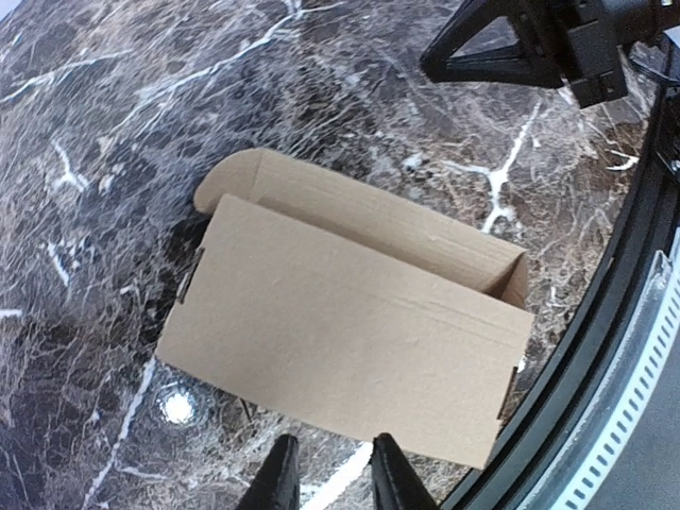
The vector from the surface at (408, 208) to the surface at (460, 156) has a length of 0.077 m.
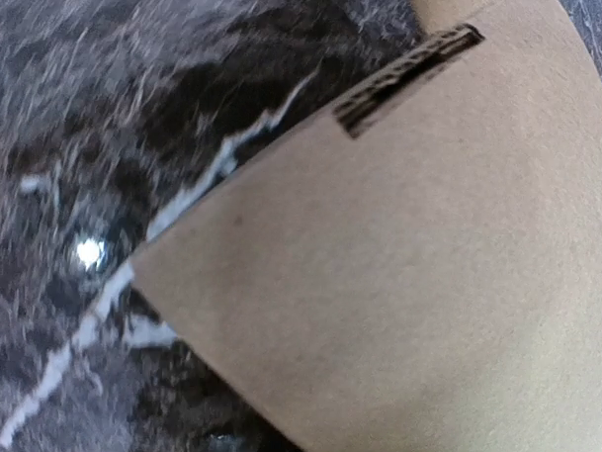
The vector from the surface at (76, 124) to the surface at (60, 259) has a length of 0.038 m.
